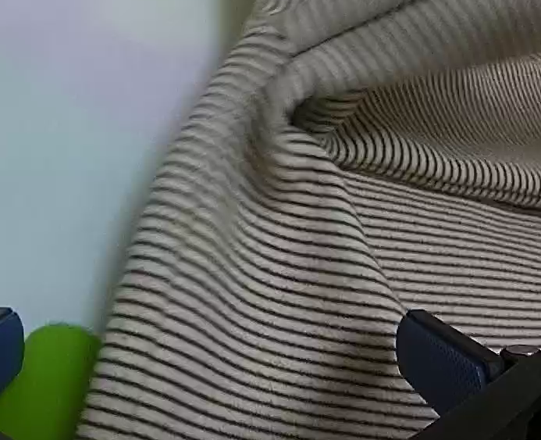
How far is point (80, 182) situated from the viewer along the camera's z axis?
18.3cm

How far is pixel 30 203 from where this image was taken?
0.565 ft

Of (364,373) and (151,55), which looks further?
(151,55)

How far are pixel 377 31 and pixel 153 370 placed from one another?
11.2cm

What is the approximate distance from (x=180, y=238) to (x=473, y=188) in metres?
0.106

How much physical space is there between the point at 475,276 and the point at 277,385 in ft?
0.264

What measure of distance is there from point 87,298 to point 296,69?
92 millimetres

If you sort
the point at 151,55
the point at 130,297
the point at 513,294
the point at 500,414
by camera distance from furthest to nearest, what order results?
the point at 151,55 > the point at 513,294 > the point at 130,297 > the point at 500,414

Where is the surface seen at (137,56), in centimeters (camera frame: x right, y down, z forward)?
(-5.3, -6.5, 21.9)

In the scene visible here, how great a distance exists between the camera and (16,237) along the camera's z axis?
0.165 metres

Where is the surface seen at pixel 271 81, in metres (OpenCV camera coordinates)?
(0.001, -0.041, 0.167)

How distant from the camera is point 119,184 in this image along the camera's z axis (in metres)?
0.187

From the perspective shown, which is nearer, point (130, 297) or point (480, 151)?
point (130, 297)

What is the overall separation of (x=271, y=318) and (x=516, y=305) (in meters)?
0.089

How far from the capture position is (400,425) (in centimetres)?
14.5

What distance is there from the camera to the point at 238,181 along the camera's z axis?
0.521 ft

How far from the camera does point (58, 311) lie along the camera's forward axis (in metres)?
0.158

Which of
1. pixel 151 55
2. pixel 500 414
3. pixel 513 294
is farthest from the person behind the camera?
pixel 151 55

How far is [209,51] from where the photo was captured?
0.232m

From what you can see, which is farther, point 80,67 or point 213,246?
point 80,67

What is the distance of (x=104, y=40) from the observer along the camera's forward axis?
0.712ft

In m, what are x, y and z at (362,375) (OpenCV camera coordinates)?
(0.025, 0.042, 0.148)

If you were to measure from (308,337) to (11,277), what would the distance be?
8.9cm
